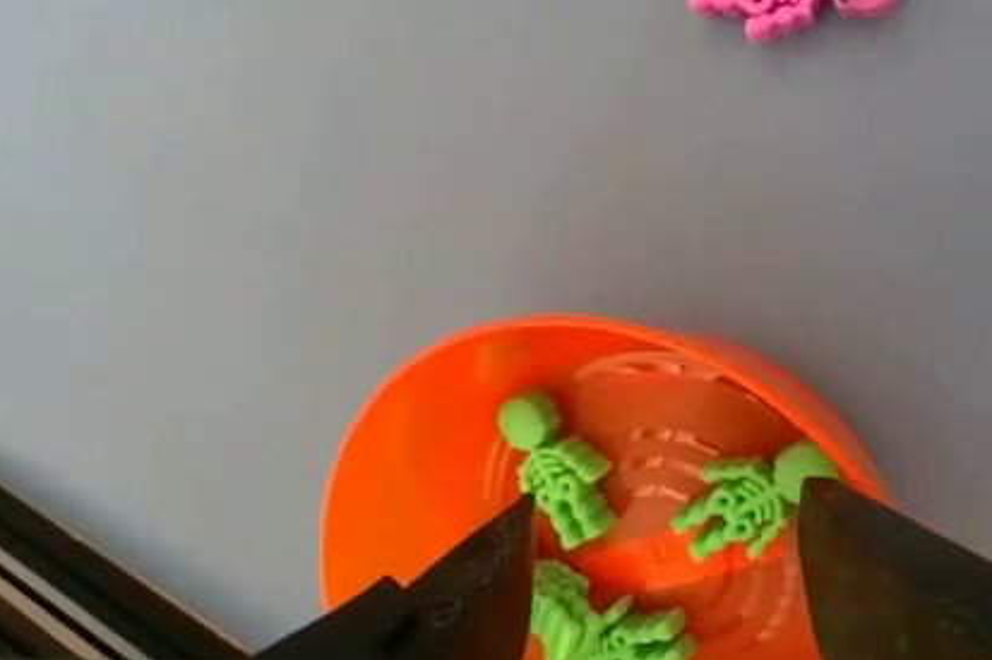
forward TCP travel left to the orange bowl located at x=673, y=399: 0.054 m
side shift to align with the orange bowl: Right: 0.010 m
